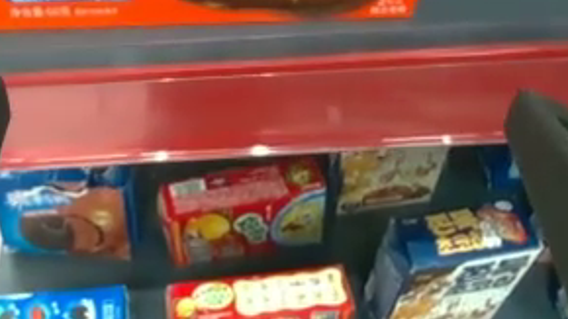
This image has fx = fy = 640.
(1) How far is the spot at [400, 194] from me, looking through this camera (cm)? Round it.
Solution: 68 centimetres.
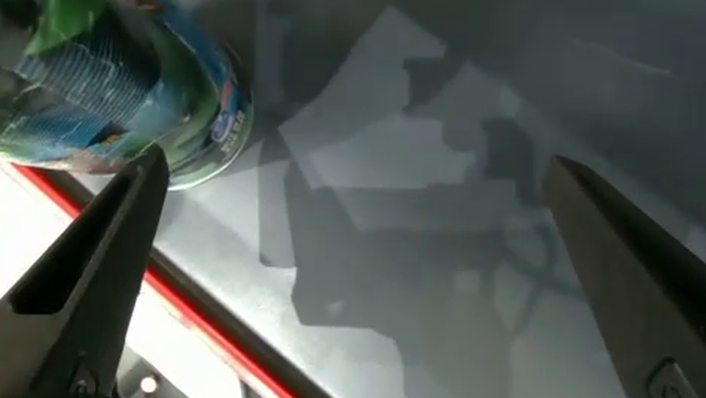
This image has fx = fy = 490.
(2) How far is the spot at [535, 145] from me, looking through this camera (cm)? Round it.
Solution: 22 centimetres.
